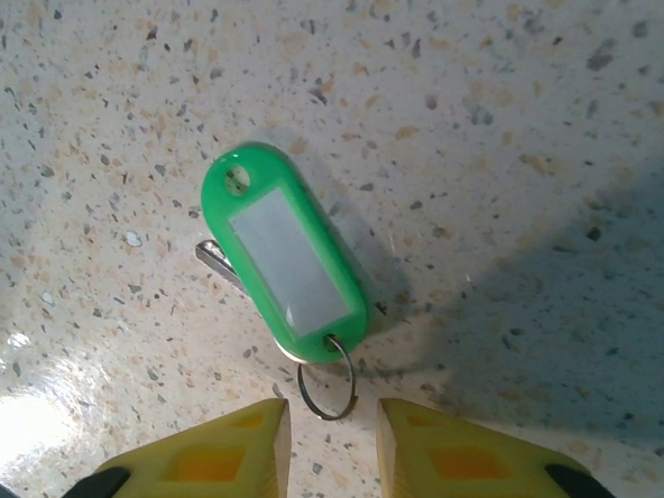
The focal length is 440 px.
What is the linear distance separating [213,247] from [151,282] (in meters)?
0.023

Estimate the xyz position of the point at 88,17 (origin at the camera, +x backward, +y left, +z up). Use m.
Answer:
(-0.095, 0.053, 0.051)

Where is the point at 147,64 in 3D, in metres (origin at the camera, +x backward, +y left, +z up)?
(-0.094, 0.039, 0.039)

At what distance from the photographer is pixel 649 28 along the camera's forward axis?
0.064m

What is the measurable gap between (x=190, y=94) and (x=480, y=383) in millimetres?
84

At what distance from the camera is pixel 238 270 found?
0.095 m

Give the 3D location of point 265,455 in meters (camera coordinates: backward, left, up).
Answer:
(-0.067, 0.010, -0.032)

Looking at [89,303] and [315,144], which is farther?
[89,303]

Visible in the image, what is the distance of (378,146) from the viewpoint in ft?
0.268

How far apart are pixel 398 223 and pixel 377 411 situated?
43mm

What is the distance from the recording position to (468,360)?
0.087 m

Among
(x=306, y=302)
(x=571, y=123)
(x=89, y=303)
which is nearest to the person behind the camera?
(x=571, y=123)

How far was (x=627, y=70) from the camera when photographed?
66mm

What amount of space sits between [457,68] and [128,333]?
103mm

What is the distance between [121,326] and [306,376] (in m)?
0.055

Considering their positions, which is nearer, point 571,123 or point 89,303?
point 571,123

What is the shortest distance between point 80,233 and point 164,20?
0.059m

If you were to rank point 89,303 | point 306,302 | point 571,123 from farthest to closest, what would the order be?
1. point 89,303
2. point 306,302
3. point 571,123

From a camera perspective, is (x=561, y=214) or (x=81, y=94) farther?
(x=81, y=94)

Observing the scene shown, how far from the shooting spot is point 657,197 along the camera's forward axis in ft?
0.227

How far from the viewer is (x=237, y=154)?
0.089 meters

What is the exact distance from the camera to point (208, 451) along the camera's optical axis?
2.78 inches

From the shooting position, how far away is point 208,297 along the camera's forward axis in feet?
0.345
